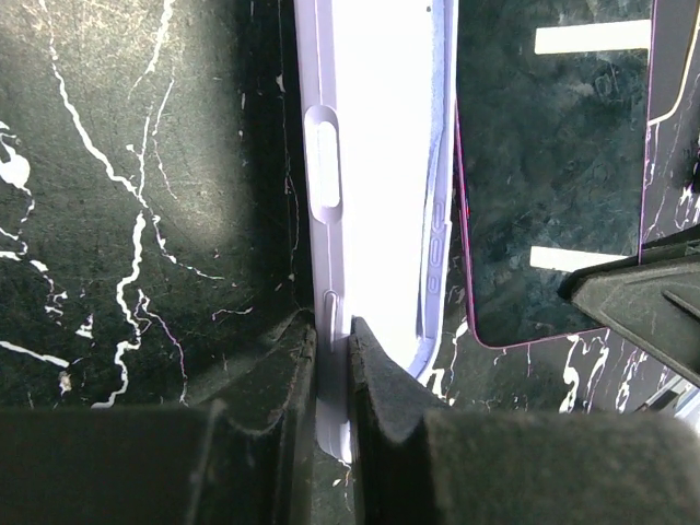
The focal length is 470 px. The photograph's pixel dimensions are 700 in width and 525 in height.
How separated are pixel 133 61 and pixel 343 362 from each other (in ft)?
0.296

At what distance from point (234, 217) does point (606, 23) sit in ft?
0.460

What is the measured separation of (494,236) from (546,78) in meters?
0.058

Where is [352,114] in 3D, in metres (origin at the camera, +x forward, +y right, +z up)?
(0.142, 0.001, 0.044)

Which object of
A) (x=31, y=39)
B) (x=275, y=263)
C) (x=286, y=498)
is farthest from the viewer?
(x=275, y=263)

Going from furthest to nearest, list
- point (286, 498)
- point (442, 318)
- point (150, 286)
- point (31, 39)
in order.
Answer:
point (442, 318)
point (150, 286)
point (31, 39)
point (286, 498)

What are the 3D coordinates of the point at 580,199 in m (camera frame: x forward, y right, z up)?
(0.181, 0.087, 0.024)

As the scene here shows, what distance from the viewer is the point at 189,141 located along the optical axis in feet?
0.396

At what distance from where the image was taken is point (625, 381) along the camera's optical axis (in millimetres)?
401

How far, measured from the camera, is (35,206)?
104 mm

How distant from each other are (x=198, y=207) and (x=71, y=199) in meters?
0.031

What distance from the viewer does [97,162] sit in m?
0.109

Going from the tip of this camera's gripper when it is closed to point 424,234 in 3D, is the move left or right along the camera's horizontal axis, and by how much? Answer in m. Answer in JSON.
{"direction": "right", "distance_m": 0.034}

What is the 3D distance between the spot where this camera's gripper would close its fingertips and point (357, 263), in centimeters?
2.4

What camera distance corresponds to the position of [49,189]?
0.104 metres

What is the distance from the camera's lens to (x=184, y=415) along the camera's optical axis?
34 millimetres

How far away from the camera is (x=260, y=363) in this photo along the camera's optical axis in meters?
0.100

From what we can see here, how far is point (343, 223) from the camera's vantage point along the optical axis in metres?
0.121

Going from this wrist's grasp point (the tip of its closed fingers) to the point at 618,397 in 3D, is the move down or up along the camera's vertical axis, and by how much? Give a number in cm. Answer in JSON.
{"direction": "down", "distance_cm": 9.6}

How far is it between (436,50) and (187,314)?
0.374ft

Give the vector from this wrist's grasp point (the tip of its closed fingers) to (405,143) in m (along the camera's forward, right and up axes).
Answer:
(0.008, 0.024, 0.058)

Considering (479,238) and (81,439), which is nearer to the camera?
(81,439)

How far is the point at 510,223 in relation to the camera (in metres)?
0.181

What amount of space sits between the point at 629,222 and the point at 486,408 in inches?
4.99

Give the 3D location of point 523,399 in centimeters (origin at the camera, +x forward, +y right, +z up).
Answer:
(28.9, 10.6, -8.4)

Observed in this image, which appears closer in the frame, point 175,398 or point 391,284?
point 175,398

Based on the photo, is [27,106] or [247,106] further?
[247,106]
